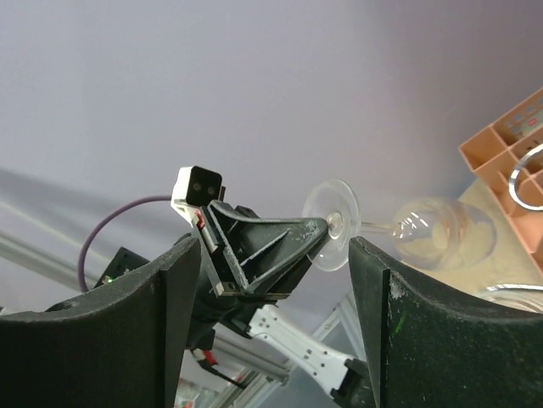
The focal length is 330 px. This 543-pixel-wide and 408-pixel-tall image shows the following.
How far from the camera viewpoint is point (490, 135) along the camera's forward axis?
1.963ft

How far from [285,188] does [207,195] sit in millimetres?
366

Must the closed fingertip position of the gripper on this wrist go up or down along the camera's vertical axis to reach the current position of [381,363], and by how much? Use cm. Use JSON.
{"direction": "down", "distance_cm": 3.3}

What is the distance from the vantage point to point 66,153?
0.641 meters

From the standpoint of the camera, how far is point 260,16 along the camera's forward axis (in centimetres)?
56.7

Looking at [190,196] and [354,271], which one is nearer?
[354,271]

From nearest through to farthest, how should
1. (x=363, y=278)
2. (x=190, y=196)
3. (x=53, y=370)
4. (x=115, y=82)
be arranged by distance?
(x=53, y=370)
(x=363, y=278)
(x=190, y=196)
(x=115, y=82)

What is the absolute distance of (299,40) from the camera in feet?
1.924

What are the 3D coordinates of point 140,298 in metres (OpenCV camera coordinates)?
(-0.035, 0.023, 0.085)

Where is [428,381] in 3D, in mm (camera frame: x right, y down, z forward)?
(34, 38, 73)

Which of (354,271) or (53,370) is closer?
(53,370)

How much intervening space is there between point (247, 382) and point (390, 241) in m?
0.624

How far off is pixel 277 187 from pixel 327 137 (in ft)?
0.472

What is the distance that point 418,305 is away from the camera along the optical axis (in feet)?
0.254

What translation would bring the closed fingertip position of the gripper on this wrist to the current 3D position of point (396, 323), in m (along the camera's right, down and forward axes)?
(0.034, 0.016, -0.058)

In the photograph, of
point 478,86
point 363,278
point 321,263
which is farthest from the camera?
point 478,86

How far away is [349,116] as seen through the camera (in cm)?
64.7

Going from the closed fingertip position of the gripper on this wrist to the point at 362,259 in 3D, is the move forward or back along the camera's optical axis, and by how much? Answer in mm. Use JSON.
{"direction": "back", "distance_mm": 23}

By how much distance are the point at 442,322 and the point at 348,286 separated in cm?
76.0

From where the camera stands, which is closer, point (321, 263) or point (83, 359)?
point (83, 359)

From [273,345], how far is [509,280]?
1.284 feet

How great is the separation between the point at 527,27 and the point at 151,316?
81.5 centimetres

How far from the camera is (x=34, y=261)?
0.617m

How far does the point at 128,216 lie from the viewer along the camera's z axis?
713mm

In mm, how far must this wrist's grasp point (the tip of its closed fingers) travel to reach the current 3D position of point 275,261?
121

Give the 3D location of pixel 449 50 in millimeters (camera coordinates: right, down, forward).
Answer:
(322, -295, 616)

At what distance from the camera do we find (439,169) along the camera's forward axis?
0.710 metres
